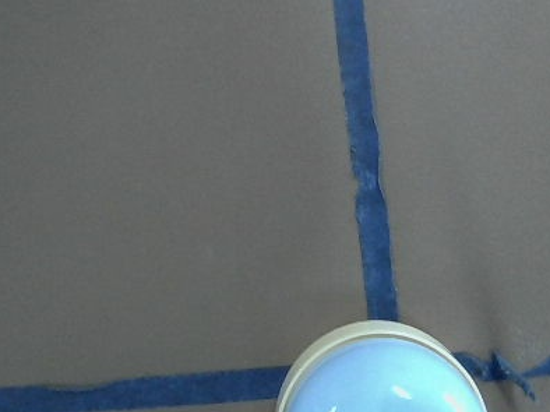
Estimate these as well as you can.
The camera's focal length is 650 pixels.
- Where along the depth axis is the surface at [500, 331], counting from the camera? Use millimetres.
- 209 millimeters.
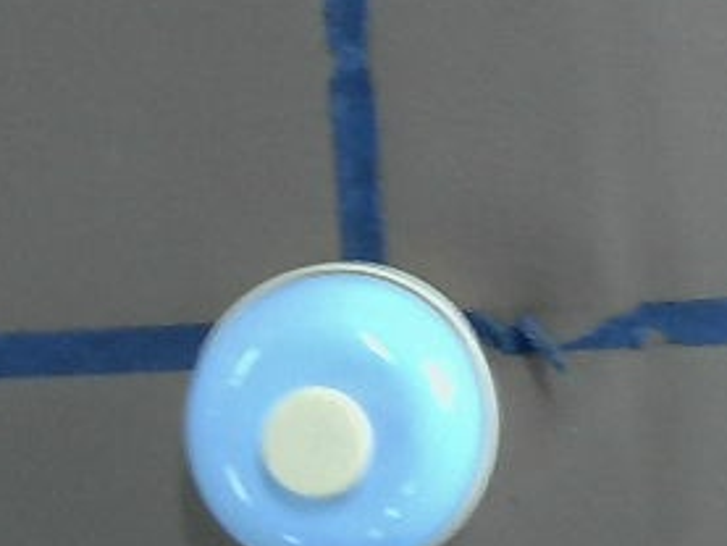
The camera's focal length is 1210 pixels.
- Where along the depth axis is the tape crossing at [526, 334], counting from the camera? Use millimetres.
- 263 millimeters.
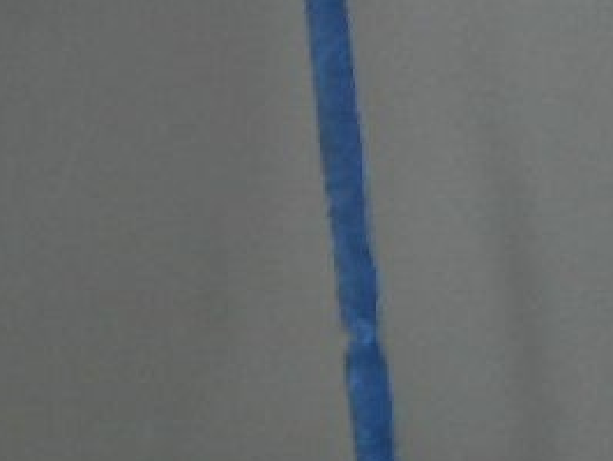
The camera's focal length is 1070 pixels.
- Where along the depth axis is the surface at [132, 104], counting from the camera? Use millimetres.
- 259 millimeters.
